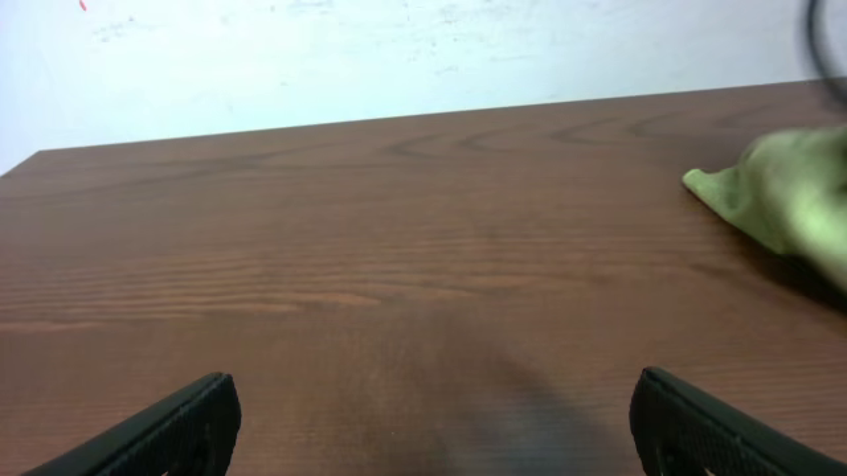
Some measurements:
<question>How far is the cloth at (777,196) beyond where the jaws currently end, along the gripper axis (millimeters)? No need to be exact. Return JSON.</question>
<answer>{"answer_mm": 212}</answer>
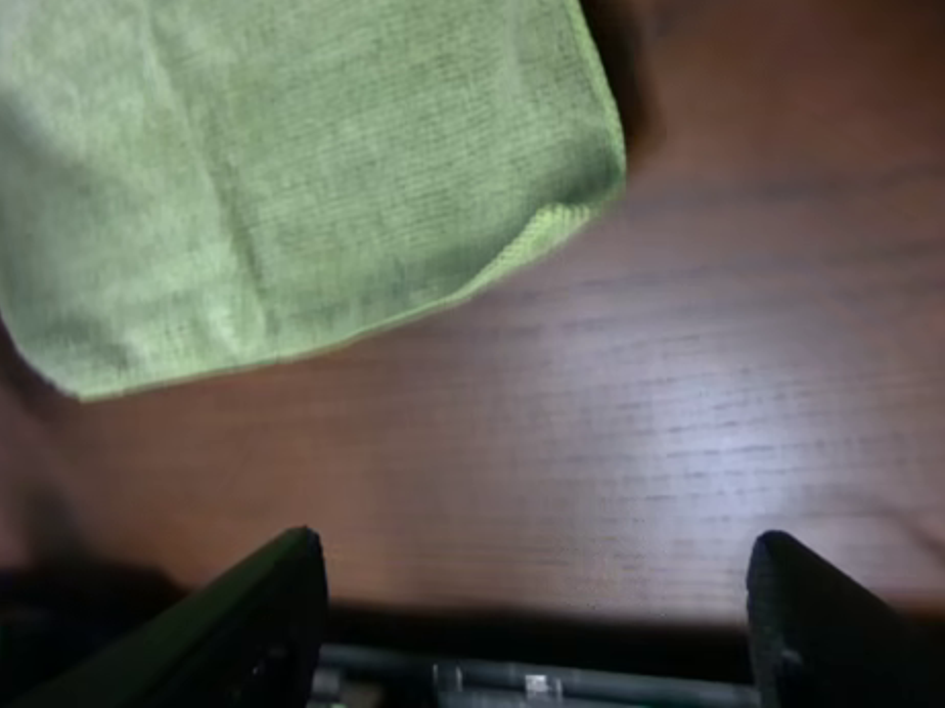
<question>How far is the cloth at (271,154) beyond where the jaws currently end, along the gripper axis (millimeters)? No need to be exact. Return JSON.</question>
<answer>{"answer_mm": 155}</answer>
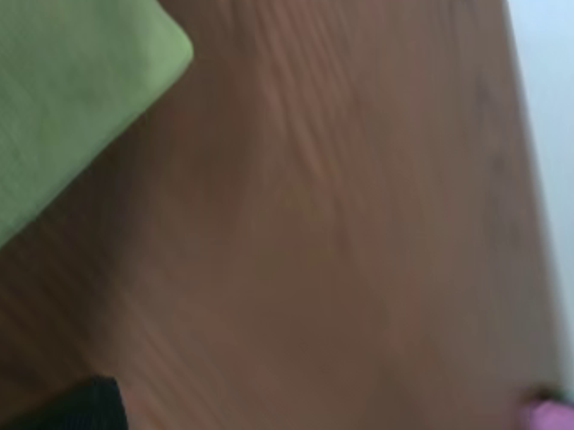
<question>How far is the cloth at (0,43) beyond where the jaws currently end, along the gripper axis (millimeters)? No need to be exact. Return JSON.</question>
<answer>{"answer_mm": 110}</answer>
